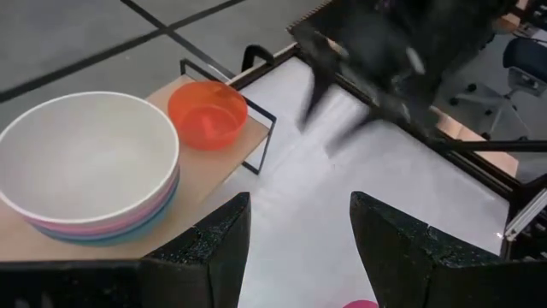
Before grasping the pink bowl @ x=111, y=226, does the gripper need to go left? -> yes
